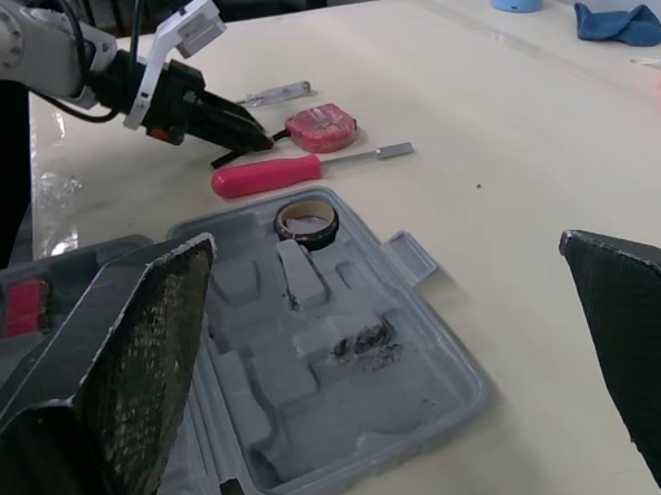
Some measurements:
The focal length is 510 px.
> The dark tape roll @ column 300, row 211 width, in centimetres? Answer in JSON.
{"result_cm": 4.2}
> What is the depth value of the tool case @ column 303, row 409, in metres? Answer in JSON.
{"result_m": 0.236}
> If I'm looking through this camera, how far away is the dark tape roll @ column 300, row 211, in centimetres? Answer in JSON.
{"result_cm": 36.2}
